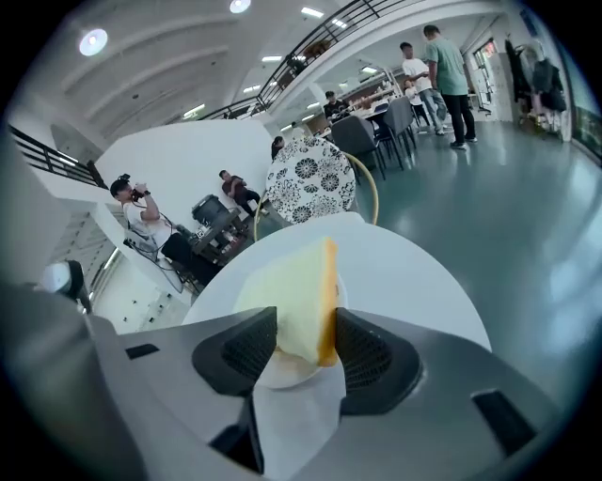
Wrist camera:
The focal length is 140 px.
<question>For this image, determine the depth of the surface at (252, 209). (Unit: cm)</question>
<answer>301.8</answer>
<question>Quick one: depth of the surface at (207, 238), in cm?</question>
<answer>122.7</answer>
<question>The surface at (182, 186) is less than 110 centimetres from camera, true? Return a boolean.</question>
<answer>false</answer>
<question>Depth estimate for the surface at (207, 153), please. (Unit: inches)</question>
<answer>93.9</answer>
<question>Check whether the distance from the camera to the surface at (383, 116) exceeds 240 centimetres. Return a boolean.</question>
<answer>false</answer>
